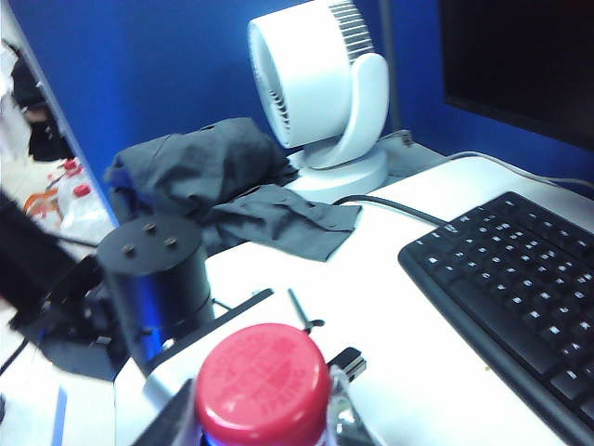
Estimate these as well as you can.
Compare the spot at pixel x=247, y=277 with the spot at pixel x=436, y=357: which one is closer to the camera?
the spot at pixel x=436, y=357

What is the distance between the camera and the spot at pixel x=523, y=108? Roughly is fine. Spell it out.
fourteen inches

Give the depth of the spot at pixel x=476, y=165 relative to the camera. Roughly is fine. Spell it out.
twenty-four inches

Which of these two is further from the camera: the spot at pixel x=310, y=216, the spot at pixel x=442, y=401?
the spot at pixel x=310, y=216

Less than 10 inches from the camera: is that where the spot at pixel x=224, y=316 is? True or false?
true

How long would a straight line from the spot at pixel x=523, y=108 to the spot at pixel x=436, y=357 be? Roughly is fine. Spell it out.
nine inches

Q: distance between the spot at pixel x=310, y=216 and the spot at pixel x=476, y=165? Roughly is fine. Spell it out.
ten inches

